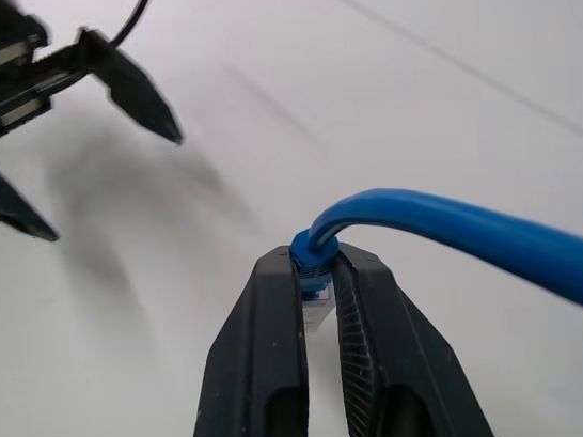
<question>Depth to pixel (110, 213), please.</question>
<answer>~24.7 centimeters</answer>
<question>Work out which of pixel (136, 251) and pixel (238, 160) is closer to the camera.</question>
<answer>Pixel (136, 251)</answer>
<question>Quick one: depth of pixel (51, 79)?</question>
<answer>~20.8 centimeters</answer>
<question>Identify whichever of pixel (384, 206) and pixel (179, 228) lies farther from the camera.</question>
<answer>Pixel (179, 228)</answer>
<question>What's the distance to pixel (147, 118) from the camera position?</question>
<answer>~23.5 centimeters</answer>
